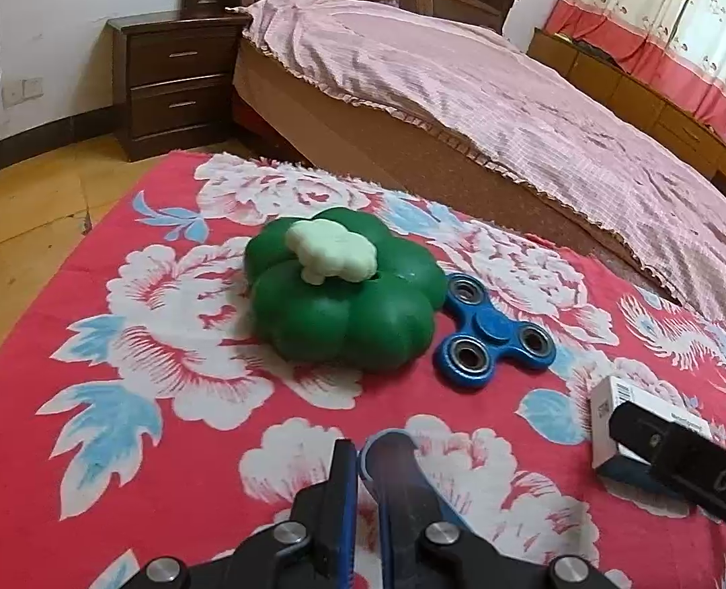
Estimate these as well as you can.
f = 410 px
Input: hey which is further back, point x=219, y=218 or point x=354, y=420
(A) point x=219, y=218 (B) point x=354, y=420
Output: A
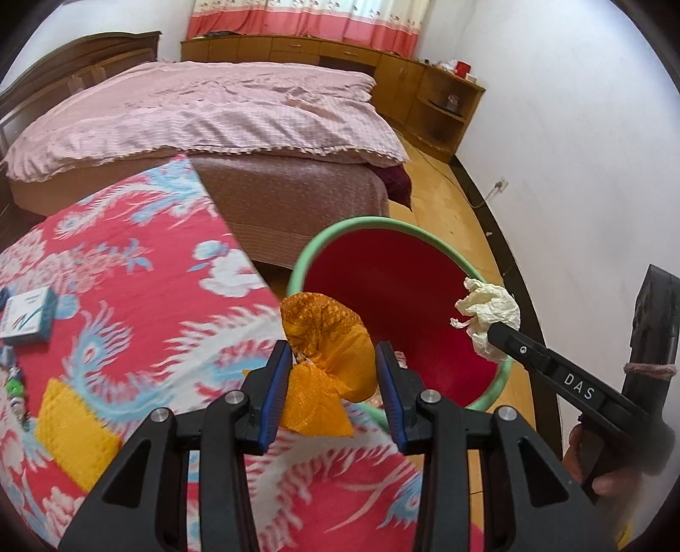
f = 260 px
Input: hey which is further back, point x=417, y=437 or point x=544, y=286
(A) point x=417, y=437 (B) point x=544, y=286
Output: B
